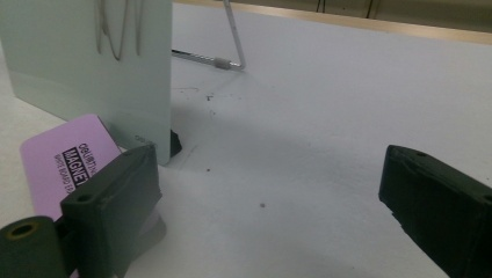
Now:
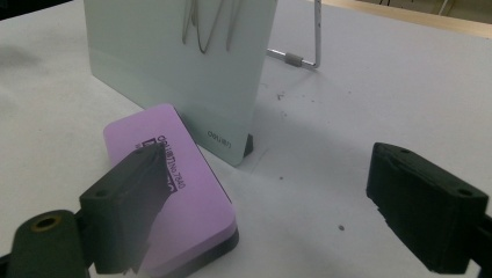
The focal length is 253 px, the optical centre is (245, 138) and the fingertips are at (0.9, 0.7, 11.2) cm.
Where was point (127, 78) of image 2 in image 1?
[50, 95]
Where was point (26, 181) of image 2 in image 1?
out of view
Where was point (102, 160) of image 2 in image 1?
[25, 179]
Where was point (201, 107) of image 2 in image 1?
[124, 112]
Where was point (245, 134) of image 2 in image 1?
[168, 133]
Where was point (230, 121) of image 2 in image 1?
[152, 121]
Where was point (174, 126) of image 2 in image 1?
[97, 134]
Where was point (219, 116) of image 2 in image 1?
[142, 119]
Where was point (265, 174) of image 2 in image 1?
[193, 168]
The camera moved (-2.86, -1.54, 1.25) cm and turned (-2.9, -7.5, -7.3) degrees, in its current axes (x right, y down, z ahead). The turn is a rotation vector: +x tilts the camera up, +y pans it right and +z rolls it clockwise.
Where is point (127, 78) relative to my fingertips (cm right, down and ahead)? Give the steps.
Same point in image 1: (50, 95)
Lens distortion: small
With the camera's turn undone = (50, 95) rotated by (2.9, 7.5, 7.3) degrees = (103, 65)
Shift in x = 103 - 127 = -24 px
Pixels from centre = 103 - 245 = -142 px
Depth = (focal length · move right - pixels from centre · move ahead) / shift = (253 · (-2.86) - (-142) · 1.25) / (-24) = (-723.58 - (-177.5)) / (-24) = -546.08 / (-24) = 22.8 cm
Right of the camera ≈ -10.8 cm
Down from the camera ≈ -5.5 cm
From the fingertips = (right, down, depth) - fingertips = (-10.8, -5.5, 22.8) - (0.9, 0.7, 11.2) = (-11.7, -6.2, 11.6) cm
Would the fingertips close on that exact spot? no
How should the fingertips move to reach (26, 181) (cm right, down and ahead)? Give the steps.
Same point in image 1: out of view, so can't triangulate
Estimated depth ≈ 17.8 cm
Right of the camera ≈ -15.6 cm
Down from the camera ≈ 3.0 cm
From the fingertips = (right, down, depth) - fingertips = (-15.6, 3.0, 17.8) - (0.9, 0.7, 11.2) = (-16.5, 2.3, 6.6) cm
Would the fingertips close on that exact spot? no
